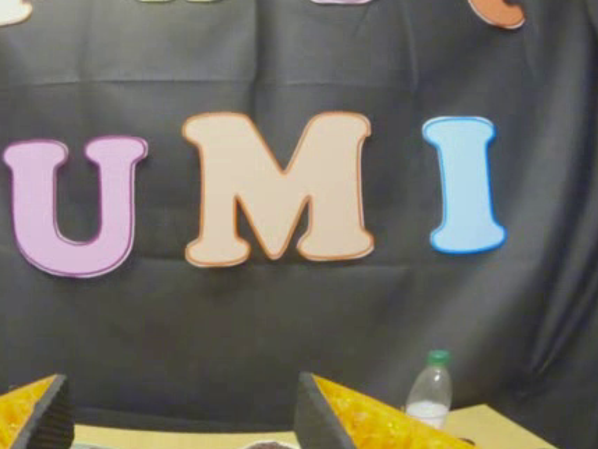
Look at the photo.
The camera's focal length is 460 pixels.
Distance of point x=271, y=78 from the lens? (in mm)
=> 853 mm
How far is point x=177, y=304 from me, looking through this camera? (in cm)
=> 82.0 cm
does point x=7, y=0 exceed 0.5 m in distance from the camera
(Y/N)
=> Y
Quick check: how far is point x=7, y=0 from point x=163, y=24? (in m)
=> 0.401 m
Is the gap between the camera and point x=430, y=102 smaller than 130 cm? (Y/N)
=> Y
